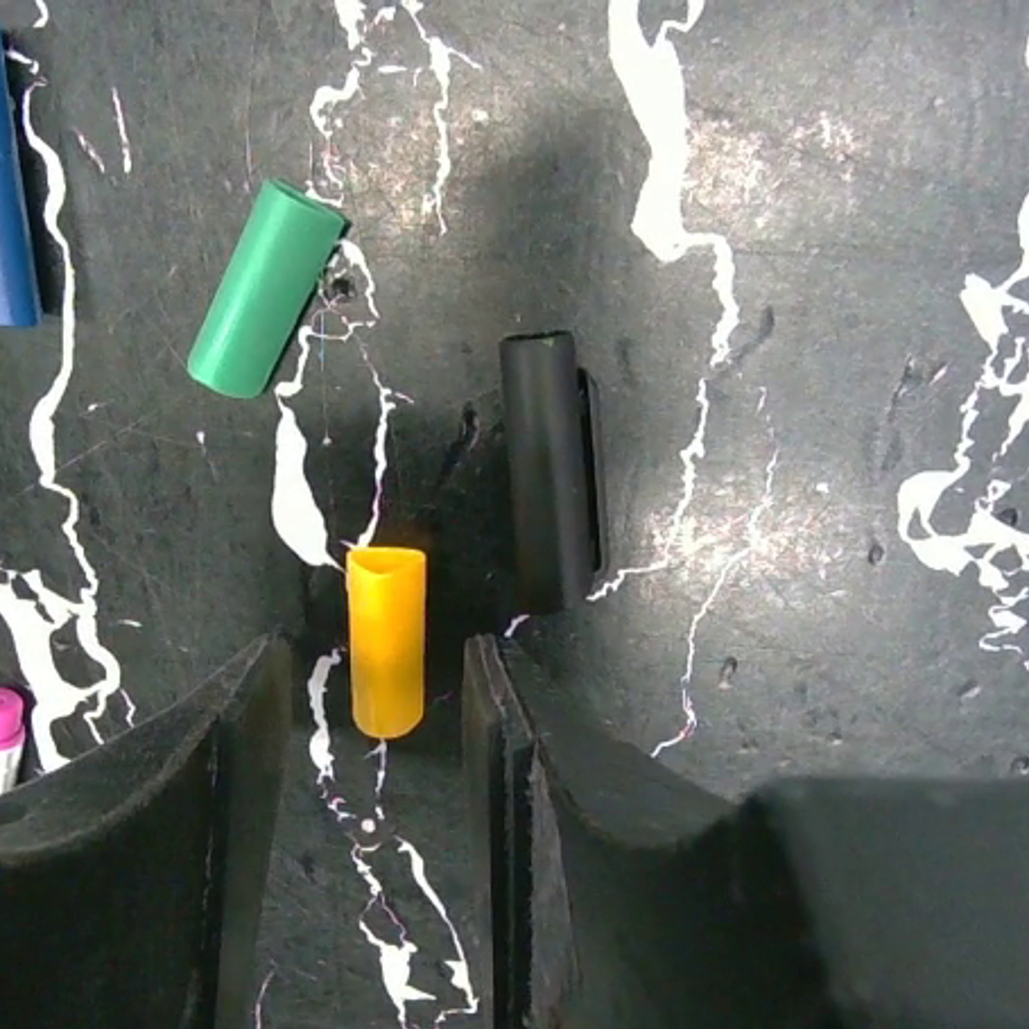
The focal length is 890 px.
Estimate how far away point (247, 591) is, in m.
0.15
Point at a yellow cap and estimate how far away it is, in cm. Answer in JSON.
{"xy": [385, 575], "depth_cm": 13.9}
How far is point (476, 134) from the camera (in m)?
0.12
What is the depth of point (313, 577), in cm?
15.1
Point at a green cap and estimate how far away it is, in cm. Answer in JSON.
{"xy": [283, 247], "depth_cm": 12.3}
